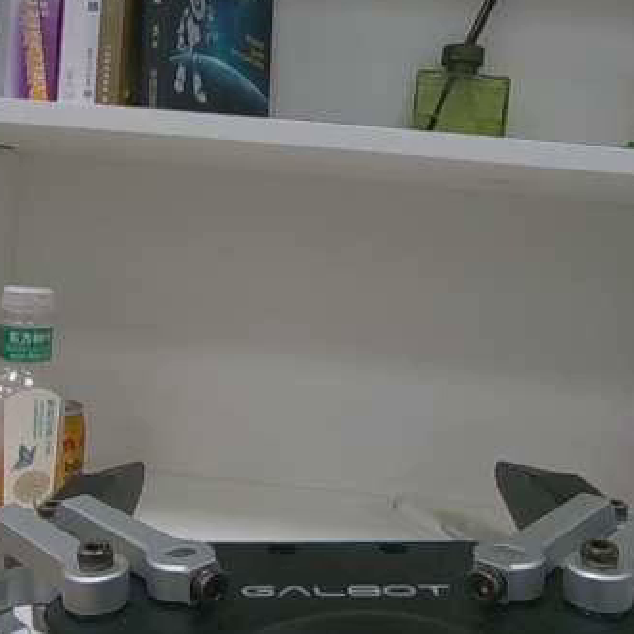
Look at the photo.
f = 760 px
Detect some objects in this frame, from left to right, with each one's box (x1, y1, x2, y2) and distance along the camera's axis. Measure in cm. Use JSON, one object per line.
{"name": "orange can", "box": [56, 400, 86, 490], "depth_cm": 65.7}
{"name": "green glass diffuser bottle", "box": [412, 44, 511, 136], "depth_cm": 71.3}

